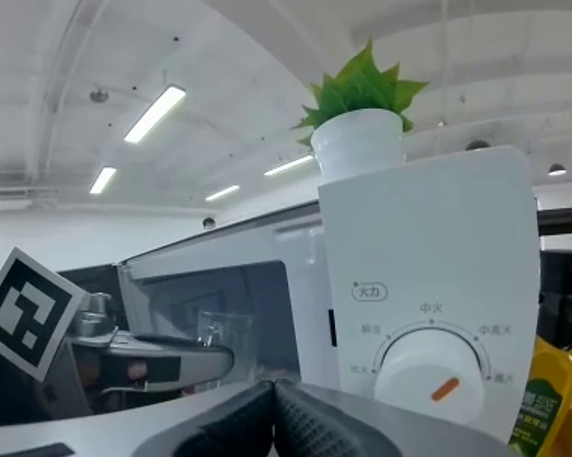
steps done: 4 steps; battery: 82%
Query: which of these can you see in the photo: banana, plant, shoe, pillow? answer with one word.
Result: plant
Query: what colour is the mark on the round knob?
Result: the mark on the knob is orange.
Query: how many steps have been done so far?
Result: 4 steps
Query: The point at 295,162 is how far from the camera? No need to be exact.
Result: about 18 feet
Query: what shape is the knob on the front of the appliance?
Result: round, like a circle
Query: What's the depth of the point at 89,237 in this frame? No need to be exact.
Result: about 15 feet
